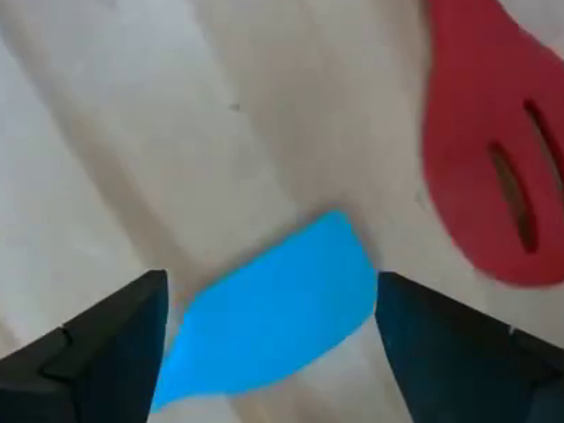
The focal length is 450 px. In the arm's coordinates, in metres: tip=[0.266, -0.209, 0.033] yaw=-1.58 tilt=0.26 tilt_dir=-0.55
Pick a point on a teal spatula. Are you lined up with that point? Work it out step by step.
Teal spatula: pixel (286, 306)
Going straight down, the gripper lands at: (258, 268)
Offset right in the picture ≈ 0.009 m
Offset up in the picture ≈ -0.012 m
Picture right, in the arm's axes = (cos(yaw), sin(yaw)) = (cos(-1.58), sin(-1.58)) = (-0.009, -1.000)
Picture up, in the arm's axes = (-sin(yaw), cos(yaw)) = (1.000, -0.009)
Move = offset right × picture right + offset up × picture up = 0.009 × (-0.009, -1.000) + (-0.012) × (1.000, -0.009) = (-0.012, -0.009) m
Target = tip + move = (0.266, -0.209) + (-0.012, -0.009) = (0.254, -0.218) m
Length of the move = √((-0.012)² + (-0.009)²) = 0.015 m
Lined up (within 0.02 m)? 0.015 < 0.02, so yes
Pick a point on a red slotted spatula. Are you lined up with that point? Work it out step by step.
Red slotted spatula: pixel (517, 163)
Going straight down, the gripper lands at: (258, 268)
Offset right in the picture ≈ 0.071 m
Offset up in the picture ≈ 0.031 m
Picture right, in the arm's axes = (cos(yaw), sin(yaw)) = (cos(-1.58), sin(-1.58)) = (-0.009, -1.000)
Picture up, in the arm's axes = (-sin(yaw), cos(yaw)) = (1.000, -0.009)
Move = offset right × picture right + offset up × picture up = 0.071 × (-0.009, -1.000) + 0.031 × (1.000, -0.009) = (0.030, -0.071) m
Target = tip + move = (0.266, -0.209) + (0.030, -0.071) = (0.296, -0.280) m
Length of the move = √(0.030² + (-0.071)²) = 0.077 m
Lined up (within 0.02 m)? 0.077 ≥ 0.02, so no
